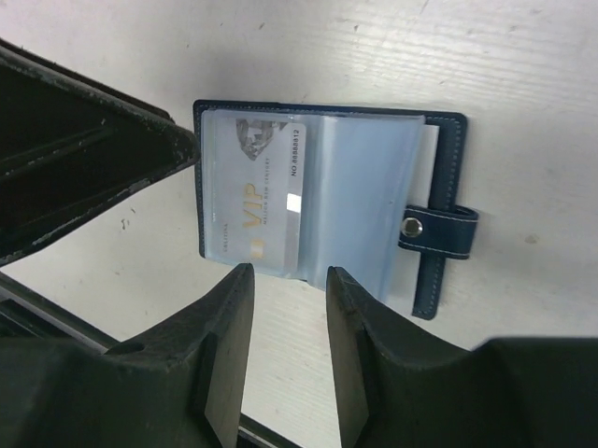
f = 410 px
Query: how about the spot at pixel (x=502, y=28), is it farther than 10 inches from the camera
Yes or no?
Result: no
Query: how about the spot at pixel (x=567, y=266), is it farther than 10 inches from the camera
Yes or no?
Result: no
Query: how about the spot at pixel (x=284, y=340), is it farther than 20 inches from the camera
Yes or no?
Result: no
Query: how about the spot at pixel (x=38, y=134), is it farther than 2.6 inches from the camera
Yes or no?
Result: yes
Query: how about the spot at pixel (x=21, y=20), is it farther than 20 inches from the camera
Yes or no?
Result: no
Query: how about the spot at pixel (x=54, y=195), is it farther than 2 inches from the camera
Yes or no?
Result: yes
